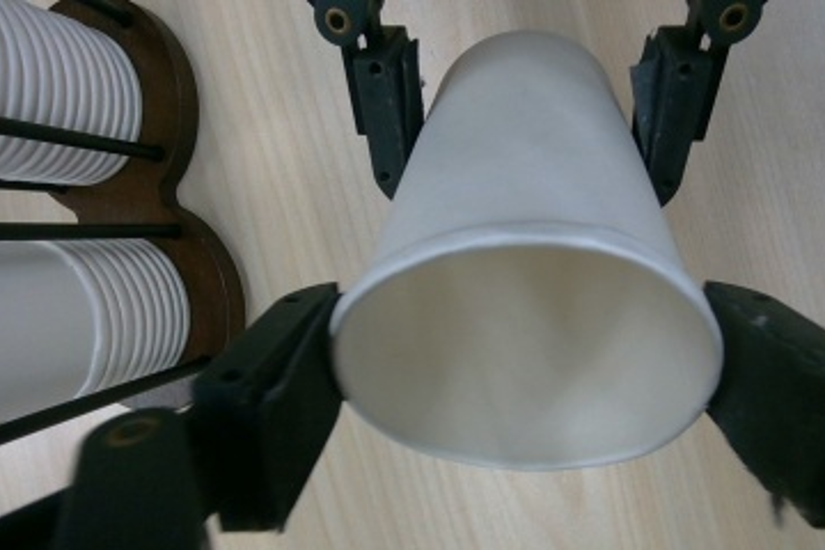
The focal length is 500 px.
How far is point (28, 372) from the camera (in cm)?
17.6
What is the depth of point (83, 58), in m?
0.21
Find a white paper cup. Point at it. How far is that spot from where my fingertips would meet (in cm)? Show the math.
Where the fingertips would meet: pixel (523, 308), depth ≈ 11.4 cm
White paper cup: pixel (482, 383), depth ≈ 9.7 cm
Ahead = object depth - fingertip depth = 9.7 - 11.4 = -1.7 cm
Right of the fingertips ≈ -0.9 cm
Down from the fingertips ≈ 1.4 cm
Straight-line distance = sqrt(ahead^2 + right^2 + down^2) = sqrt((-1.7)^2 + (-0.9)^2 + 1.4^2) = 2.4 cm
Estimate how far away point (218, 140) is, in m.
0.24
